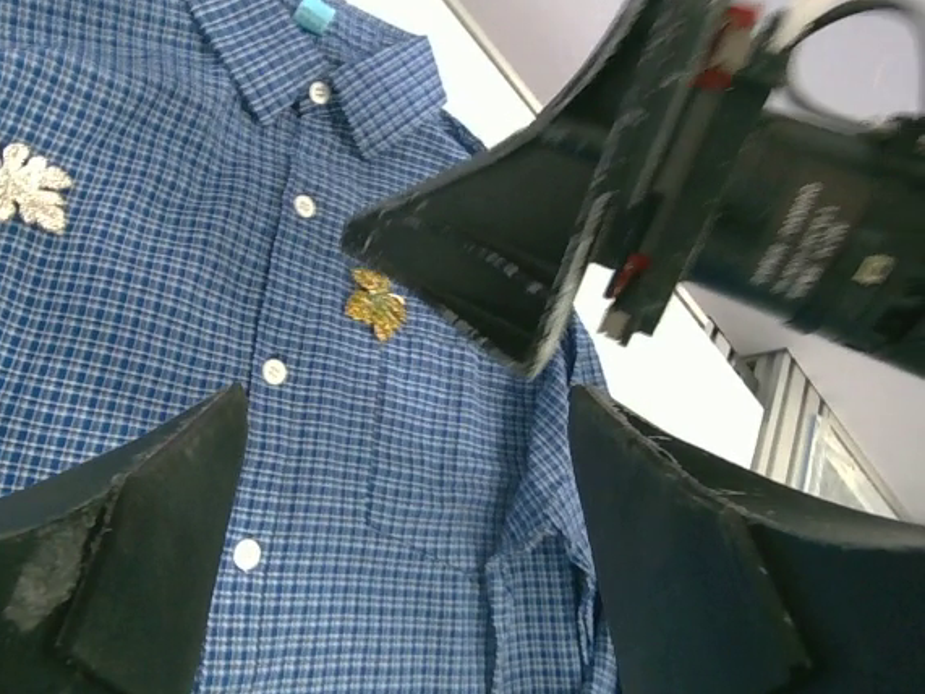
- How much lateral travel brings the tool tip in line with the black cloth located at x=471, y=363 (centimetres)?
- not found
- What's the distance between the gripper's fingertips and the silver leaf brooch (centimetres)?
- 21.8 cm
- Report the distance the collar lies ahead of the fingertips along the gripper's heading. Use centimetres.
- 27.2 cm
